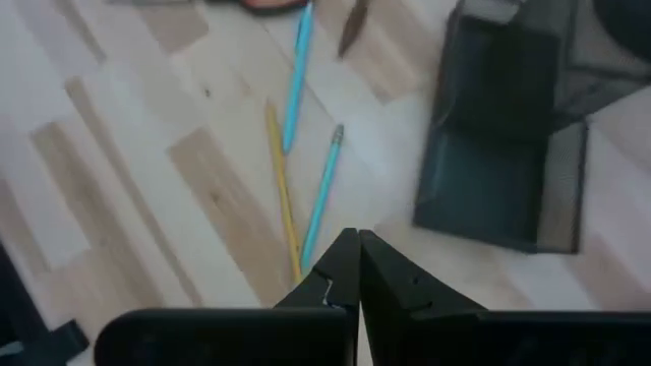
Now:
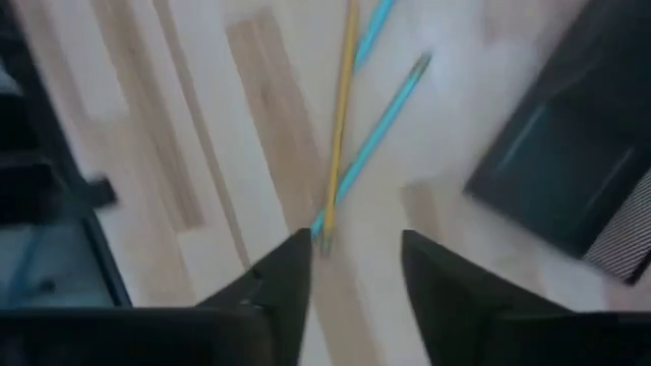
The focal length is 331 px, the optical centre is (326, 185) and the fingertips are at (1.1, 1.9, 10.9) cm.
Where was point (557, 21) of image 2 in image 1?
[427, 74]
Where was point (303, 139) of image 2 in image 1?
[260, 228]
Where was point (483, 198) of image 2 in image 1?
[431, 225]
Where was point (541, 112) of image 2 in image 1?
[445, 139]
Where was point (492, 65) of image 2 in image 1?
[393, 121]
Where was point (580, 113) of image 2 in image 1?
[474, 131]
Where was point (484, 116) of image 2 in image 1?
[403, 159]
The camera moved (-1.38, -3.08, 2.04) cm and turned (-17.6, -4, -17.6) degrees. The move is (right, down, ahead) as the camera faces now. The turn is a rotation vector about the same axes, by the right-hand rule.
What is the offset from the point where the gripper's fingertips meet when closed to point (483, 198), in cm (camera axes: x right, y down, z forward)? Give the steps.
In image 1: (431, 225)
Lens distortion: small
Corrected for the turn = (431, 225) rotated by (17.6, 4, 17.6) degrees = (454, 158)
Shift in y = 158 - 198 = -40 px
Pixels from centre = 158 - 185 = -27 px
Depth = (focal length * move down - pixels from centre * move ahead) / shift = (331 * (-3.08) - (-27) * 2.04) / (-40) = (-1019.48 - (-55.08)) / (-40) = -964.4 / (-40) = 24.1 cm
Right of the camera = (x - centre x) * depth / focal length = (483 - 326) * 24.1 / 331 = 11.4 cm
Down from the camera = (y - centre y) * depth / focal length = (198 - 185) * 24.1 / 331 = 0.9 cm
Offset = (right, down, depth) - fingertips = (11.4, 0.9, 24.1) - (1.1, 1.9, 10.9) = (10.3, -1.0, 13.2) cm
If I closed now, would that point be between the fingertips? no
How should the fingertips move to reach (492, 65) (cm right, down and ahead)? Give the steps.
In image 1: (393, 121)
Lens distortion: small
Corrected for the turn = (393, 121) rotated by (17.6, 4, 17.6) degrees = (461, 36)
Shift in x = 461 - 492 = -31 px
Pixels from centre = 461 - 326 = 135 px
Depth = (focal length * move right - pixels from centre * move ahead) / shift = (331 * (-1.38) - 135 * 2.04) / (-31) = (-456.78 - 275.4) / (-31) = -732.18 / (-31) = 23.6 cm
Right of the camera ~ 12.0 cm
Down from the camera ~ -8.7 cm
Offset = (right, down, depth) - fingertips = (12.0, -8.7, 23.6) - (1.1, 1.9, 10.9) = (10.9, -10.6, 12.7) cm
If I closed now, would that point be between the fingertips? no
